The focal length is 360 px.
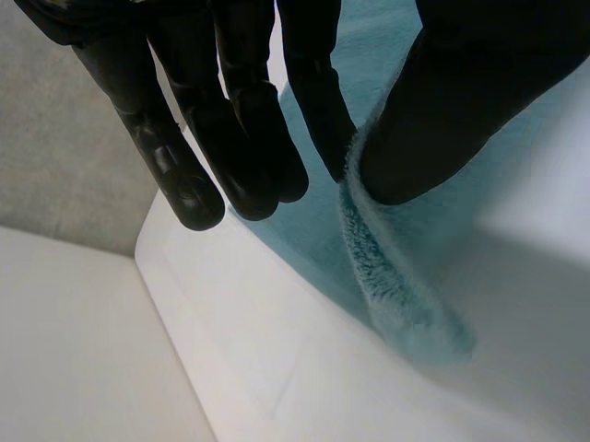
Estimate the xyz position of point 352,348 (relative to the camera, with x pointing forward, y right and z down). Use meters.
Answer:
(0.259, 0.041, 0.090)

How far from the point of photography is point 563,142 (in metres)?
0.20

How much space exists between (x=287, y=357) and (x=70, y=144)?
1.816ft

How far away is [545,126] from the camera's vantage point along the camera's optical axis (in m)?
0.21

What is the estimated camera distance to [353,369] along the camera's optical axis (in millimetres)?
254

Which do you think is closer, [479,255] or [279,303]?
[479,255]

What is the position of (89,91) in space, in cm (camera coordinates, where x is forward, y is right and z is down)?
(60.8, -34.9, -22.5)

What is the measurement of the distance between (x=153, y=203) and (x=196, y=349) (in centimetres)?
38.2

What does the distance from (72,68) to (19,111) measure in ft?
0.35

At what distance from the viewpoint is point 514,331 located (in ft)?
0.61

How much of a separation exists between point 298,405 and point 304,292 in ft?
0.29

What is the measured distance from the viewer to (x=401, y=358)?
0.757 feet

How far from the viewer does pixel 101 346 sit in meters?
0.42

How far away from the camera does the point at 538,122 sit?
210 millimetres

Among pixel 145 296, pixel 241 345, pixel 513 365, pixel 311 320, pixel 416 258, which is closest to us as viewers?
pixel 513 365

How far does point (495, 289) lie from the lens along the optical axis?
0.654 feet

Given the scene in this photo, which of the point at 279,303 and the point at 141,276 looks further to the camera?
the point at 141,276

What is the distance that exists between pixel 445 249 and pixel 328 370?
125mm

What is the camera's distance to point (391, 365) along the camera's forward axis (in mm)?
234

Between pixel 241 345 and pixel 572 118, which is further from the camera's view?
pixel 241 345

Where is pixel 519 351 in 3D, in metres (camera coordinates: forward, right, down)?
(0.184, 0.115, 0.065)

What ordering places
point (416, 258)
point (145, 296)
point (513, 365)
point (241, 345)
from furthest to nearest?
1. point (145, 296)
2. point (241, 345)
3. point (416, 258)
4. point (513, 365)

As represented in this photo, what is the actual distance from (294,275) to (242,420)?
5.53 inches
